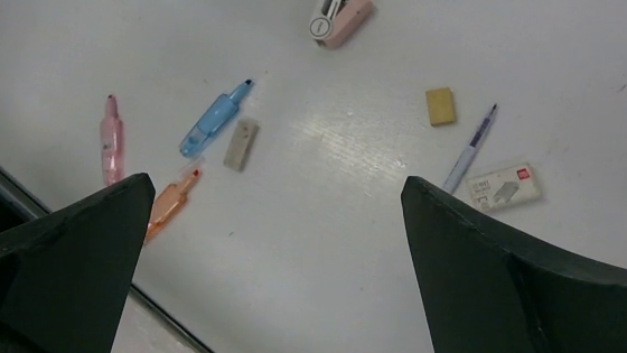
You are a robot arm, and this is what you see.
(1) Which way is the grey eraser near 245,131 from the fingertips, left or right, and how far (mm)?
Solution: 45 mm left.
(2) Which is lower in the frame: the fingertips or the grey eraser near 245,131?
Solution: The fingertips.
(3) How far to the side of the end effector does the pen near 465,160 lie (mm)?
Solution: 161 mm right.
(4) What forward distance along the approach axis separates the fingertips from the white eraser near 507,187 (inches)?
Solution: 4.7 in.
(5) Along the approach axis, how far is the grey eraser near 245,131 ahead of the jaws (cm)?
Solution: 22.1 cm.
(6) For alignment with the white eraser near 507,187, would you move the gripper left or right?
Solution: Right.
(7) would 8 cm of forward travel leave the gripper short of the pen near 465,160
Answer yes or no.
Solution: Yes.
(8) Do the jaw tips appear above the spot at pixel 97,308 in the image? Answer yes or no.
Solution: Yes.
